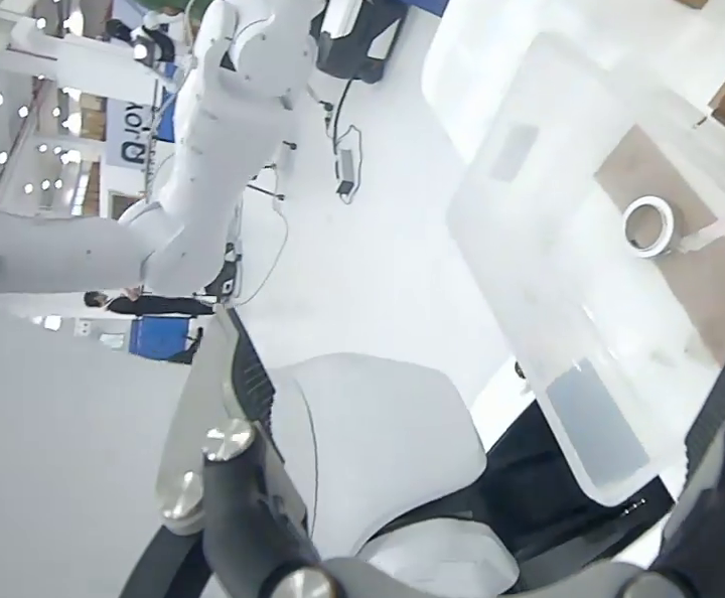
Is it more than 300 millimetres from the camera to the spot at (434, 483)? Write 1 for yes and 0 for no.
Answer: 1
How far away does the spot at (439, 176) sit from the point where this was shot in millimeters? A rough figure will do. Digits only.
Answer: 1902
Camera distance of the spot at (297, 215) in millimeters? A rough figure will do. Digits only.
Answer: 3394
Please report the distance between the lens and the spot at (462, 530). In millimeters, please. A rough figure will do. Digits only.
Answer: 508
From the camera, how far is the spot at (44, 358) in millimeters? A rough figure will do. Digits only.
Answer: 380
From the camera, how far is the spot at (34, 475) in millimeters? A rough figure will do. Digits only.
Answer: 333
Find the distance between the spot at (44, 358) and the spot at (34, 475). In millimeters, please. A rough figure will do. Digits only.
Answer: 84
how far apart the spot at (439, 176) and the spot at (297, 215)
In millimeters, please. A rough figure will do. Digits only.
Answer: 1658
